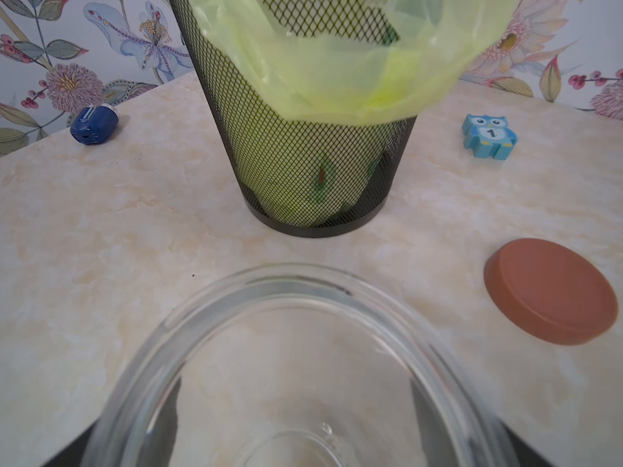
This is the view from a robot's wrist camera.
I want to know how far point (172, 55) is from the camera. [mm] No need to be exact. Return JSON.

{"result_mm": 549}

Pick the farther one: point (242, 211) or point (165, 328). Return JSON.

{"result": "point (242, 211)"}

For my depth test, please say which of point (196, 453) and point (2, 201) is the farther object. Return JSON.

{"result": "point (2, 201)"}

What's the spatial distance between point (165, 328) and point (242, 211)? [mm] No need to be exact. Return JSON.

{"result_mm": 138}

